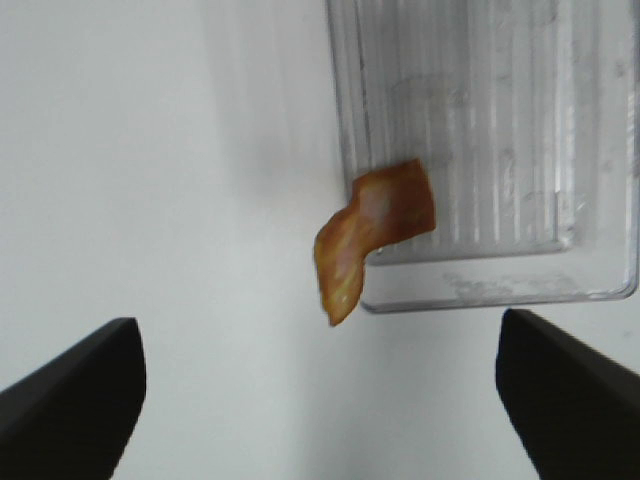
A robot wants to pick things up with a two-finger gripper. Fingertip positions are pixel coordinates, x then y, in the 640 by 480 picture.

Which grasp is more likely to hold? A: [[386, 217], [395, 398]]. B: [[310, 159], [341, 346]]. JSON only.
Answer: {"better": "B", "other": "misses"}

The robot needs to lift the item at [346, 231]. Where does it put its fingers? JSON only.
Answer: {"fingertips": [[293, 257], [383, 250]]}

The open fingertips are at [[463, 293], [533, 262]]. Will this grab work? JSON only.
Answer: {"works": false, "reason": "too_narrow"}

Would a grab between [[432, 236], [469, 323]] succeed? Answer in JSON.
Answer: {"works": true}

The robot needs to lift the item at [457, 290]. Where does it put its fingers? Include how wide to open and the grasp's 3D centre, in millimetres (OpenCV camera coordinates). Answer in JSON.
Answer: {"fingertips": [[473, 324], [487, 231]], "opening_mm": 54, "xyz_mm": [88, 33, 270]}

